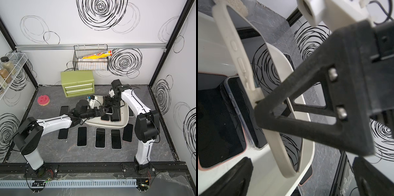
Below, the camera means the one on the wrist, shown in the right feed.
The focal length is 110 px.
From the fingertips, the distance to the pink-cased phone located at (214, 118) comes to 17.4 centimetres.
